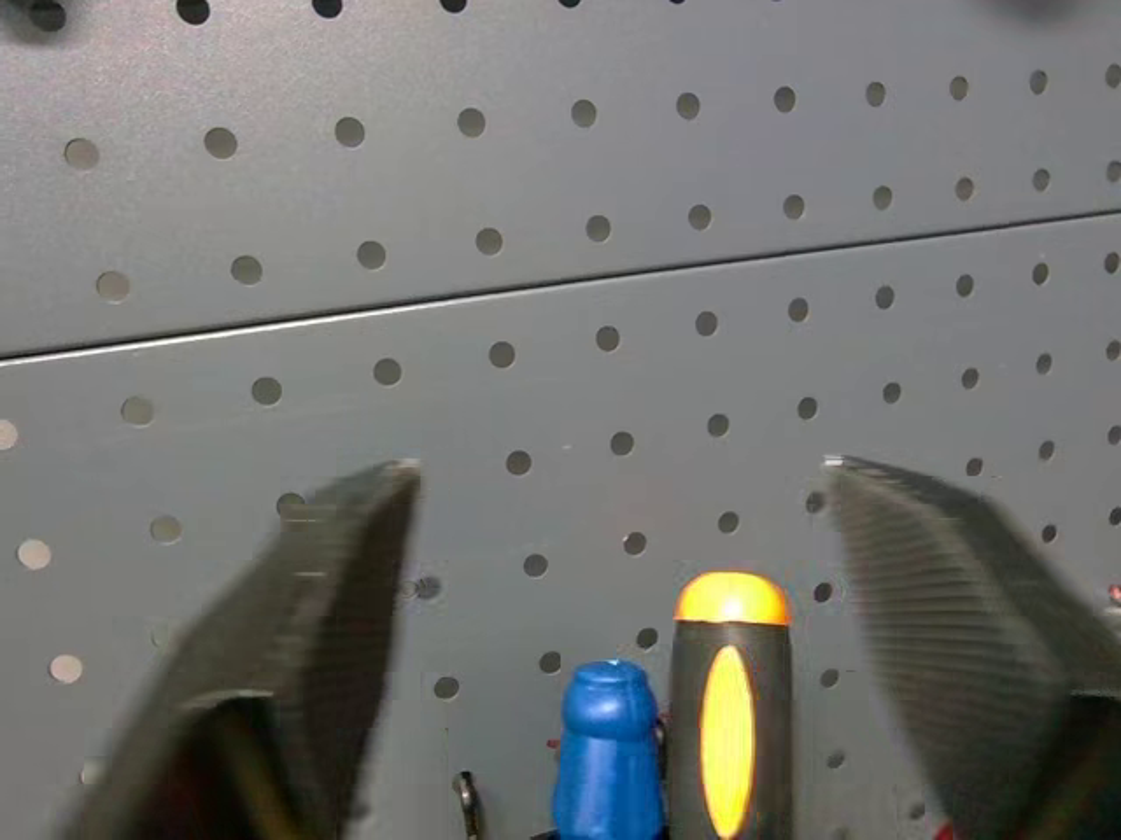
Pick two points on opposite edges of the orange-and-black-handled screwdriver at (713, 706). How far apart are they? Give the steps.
Actual size ≈ 2.4 cm
Endpoints: (671, 706), (790, 706)
Size in the image = 790 - 671 = 119 px
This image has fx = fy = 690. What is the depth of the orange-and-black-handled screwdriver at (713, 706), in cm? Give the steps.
Distance from the camera = focal length · actual size / size in the image = 690 · 2.4 / 119 = 13.9 cm
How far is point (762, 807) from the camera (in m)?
0.13
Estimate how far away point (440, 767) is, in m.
0.19
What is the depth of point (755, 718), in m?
0.13
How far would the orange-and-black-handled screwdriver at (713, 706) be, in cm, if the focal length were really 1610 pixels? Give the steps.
Distance from the camera = focal length · actual size / size in the image = 1610 · 2.4 / 119 = 32.5 cm
